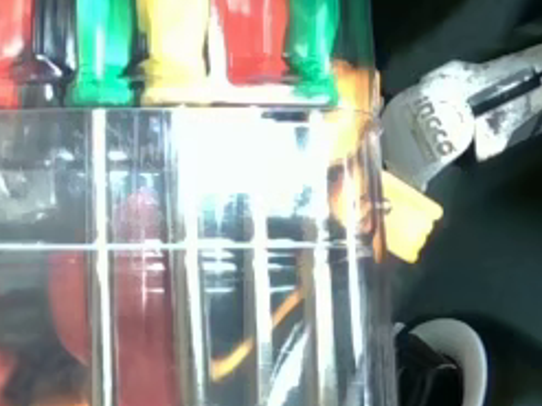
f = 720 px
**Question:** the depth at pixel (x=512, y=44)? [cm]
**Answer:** 12.2 centimetres

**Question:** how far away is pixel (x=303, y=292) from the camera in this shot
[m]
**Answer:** 0.091 metres

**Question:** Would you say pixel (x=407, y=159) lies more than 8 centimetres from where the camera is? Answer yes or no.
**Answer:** yes

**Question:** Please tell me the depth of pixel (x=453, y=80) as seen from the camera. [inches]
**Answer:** 4.7 inches

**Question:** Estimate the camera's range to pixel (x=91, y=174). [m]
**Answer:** 0.091 metres

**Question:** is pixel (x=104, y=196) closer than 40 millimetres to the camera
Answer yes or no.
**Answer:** no

